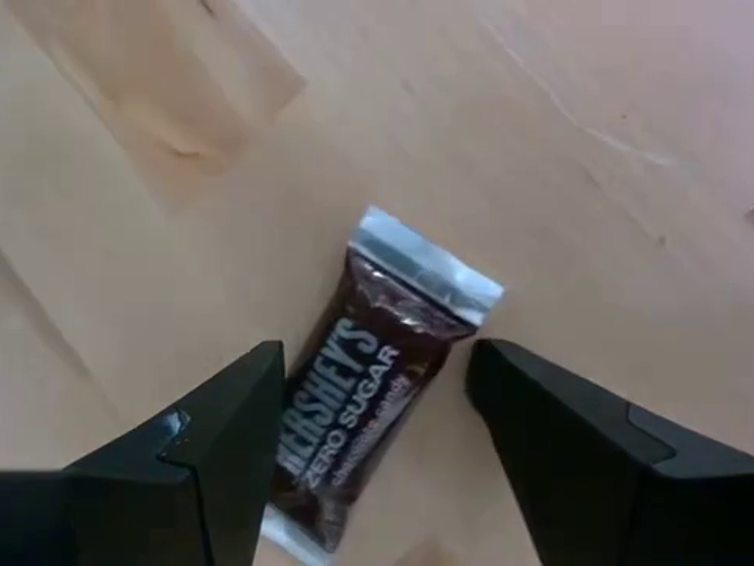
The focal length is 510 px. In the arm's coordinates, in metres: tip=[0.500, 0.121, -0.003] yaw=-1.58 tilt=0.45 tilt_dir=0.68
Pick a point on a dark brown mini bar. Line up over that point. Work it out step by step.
Dark brown mini bar: at (358, 398)
Where the gripper would land: (398, 368)
Error right in the image ≈ -0.006 m
Error up in the image ≈ -0.004 m
Image right, in the arm's axes = (cos(yaw), sin(yaw)) = (cos(-1.58), sin(-1.58)) = (-0.009, -1.000)
Image up, in the arm's axes = (-sin(yaw), cos(yaw)) = (1.000, -0.009)
Move = error right * image right + error up * image up = -0.006 * (-0.009, -1.000) + (-0.004) * (1.000, -0.009) = (-0.004, 0.006) m
New position = tip + move = (0.500, 0.121) + (-0.004, 0.006) = (0.496, 0.127) m
Length of the move = sqrt((-0.004)^2 + 0.006^2) = 0.007 m
Lined up already (within 0.02 m)? 0.007 < 0.02, so yes
